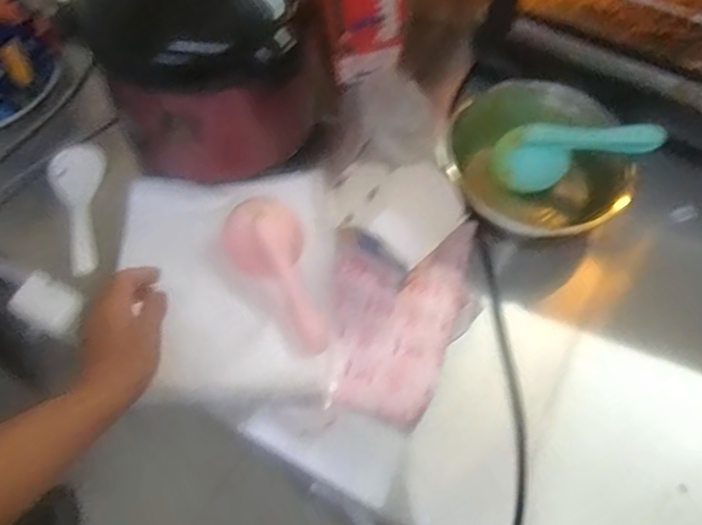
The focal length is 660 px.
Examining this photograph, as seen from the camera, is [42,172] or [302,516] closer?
[42,172]

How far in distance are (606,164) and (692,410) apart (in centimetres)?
31.7

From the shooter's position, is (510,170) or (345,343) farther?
(510,170)

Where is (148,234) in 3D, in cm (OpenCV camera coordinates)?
(-24.2, -3.3, 78.6)

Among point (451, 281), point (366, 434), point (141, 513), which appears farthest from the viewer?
point (141, 513)

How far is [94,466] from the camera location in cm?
145.2

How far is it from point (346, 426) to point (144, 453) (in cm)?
93.3

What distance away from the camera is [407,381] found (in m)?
0.736

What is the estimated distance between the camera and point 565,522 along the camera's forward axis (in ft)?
2.451

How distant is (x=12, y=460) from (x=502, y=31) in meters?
0.734

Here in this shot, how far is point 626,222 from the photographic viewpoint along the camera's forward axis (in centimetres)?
102.4

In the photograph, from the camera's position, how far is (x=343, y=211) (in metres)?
0.791

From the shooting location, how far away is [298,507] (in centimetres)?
145.4

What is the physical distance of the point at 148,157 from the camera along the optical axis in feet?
2.629

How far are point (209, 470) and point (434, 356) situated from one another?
0.930 meters

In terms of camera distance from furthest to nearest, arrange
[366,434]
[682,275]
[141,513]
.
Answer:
[141,513] → [682,275] → [366,434]

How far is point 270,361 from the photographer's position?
0.729 m

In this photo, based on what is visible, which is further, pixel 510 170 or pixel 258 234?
pixel 510 170

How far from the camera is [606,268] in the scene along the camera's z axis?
109.1 centimetres

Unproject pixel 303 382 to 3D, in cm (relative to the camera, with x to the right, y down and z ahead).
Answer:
(-5.3, 13.3, 72.7)

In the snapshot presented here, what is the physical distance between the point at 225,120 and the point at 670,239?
0.713 metres

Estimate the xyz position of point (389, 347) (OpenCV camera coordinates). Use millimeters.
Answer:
(45, 98, 760)

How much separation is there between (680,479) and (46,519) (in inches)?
38.33
